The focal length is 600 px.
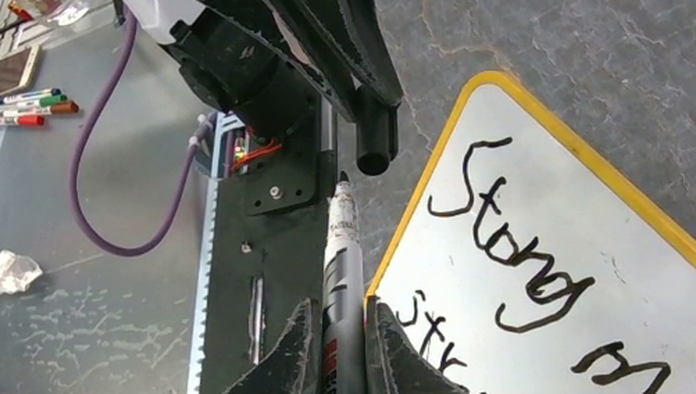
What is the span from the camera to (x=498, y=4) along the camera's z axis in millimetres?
525

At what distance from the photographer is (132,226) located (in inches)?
23.15

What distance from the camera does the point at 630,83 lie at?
43.4 cm

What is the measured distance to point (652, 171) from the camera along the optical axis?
39.5cm

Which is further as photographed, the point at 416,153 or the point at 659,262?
the point at 416,153

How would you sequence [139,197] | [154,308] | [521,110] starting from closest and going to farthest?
[521,110] < [154,308] < [139,197]

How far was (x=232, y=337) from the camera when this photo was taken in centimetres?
47.0

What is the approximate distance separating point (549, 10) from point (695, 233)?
22.5 centimetres

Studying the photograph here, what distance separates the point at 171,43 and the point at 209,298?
0.20 metres

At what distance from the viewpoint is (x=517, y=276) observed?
0.902 feet

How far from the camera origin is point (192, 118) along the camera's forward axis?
0.63 metres

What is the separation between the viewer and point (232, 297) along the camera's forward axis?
19.27 inches

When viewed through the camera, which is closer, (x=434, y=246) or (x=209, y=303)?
(x=434, y=246)

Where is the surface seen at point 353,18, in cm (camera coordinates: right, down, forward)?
(0.2, -5.6, 19.6)

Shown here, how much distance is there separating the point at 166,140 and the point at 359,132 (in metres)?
0.47

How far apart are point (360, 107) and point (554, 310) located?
127mm

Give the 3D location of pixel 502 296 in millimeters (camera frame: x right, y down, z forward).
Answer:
(74, 48, 284)

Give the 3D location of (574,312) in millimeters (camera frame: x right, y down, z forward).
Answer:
(96, 49, 249)

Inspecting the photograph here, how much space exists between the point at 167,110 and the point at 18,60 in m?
0.34

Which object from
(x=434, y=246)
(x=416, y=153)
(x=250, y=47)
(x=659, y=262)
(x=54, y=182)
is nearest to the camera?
(x=659, y=262)

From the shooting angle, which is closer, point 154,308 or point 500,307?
point 500,307

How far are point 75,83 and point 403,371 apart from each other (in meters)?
0.78

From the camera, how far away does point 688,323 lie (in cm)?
20.7
